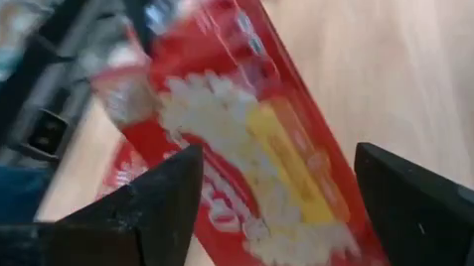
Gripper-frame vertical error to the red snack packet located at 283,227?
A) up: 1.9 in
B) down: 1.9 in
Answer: B
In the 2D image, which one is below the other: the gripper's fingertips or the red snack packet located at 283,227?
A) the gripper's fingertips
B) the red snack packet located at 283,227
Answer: B
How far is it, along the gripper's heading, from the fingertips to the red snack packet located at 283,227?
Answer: 0.7 in
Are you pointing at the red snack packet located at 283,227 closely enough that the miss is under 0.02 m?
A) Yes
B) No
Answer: B
